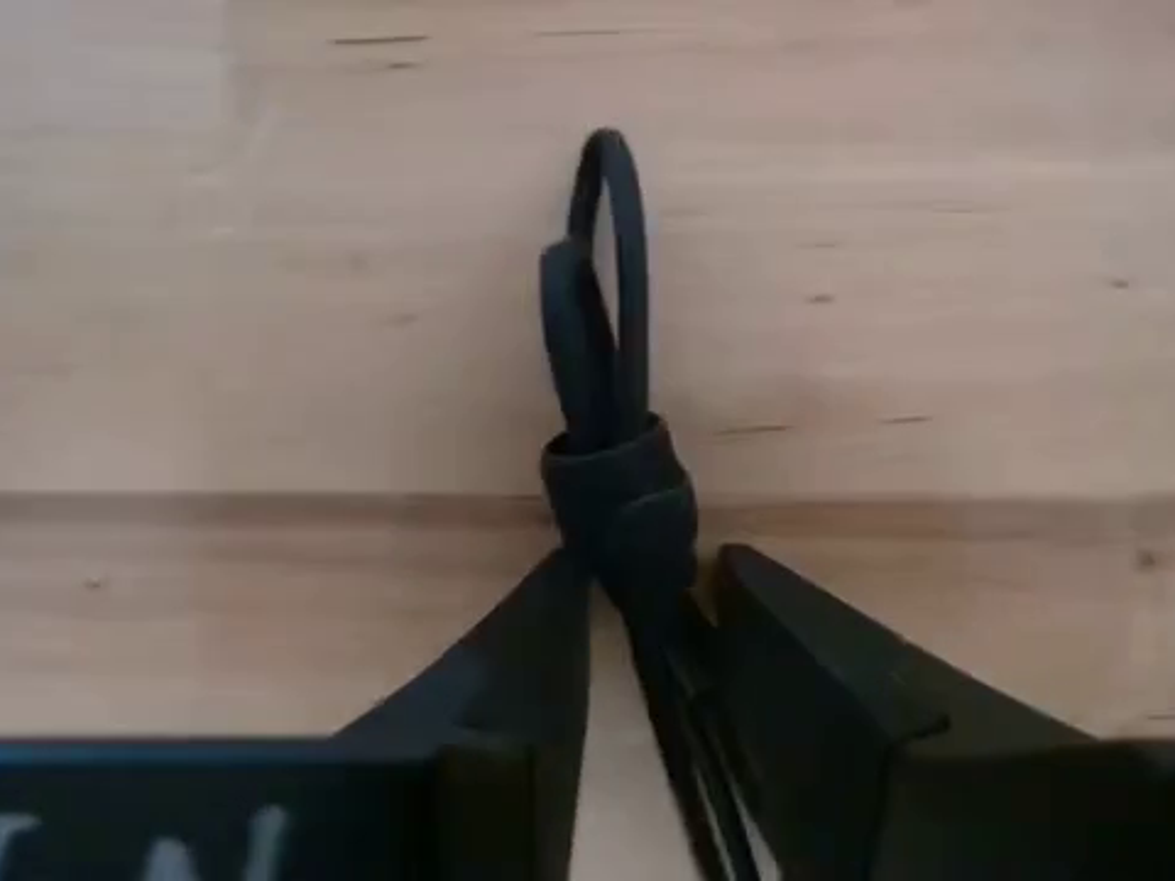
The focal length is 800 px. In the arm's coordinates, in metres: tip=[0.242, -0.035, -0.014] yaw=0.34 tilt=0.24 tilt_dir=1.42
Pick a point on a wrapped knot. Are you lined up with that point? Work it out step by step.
Wrapped knot: pixel (622, 505)
Going straight down, the gripper lands at: (660, 586)
Error right in the image ≈ -0.008 m
Error up in the image ≈ 0.016 m
Image right, in the arm's axes = (cos(yaw), sin(yaw)) = (cos(0.34), sin(0.34)) = (0.943, 0.333)
Image up, in the arm's axes = (-sin(yaw), cos(yaw)) = (-0.333, 0.943)
Move = error right × image right + error up × image up = -0.008 × (0.943, 0.333) + 0.016 × (-0.333, 0.943) = (-0.013, 0.012) m
Target = tip + move = (0.242, -0.035) + (-0.013, 0.012) = (0.229, -0.023) m
Distance to move = √((-0.013)² + 0.012²) = 0.018 m
Lined up (within 0.02 m)? 0.018 < 0.02, so yes
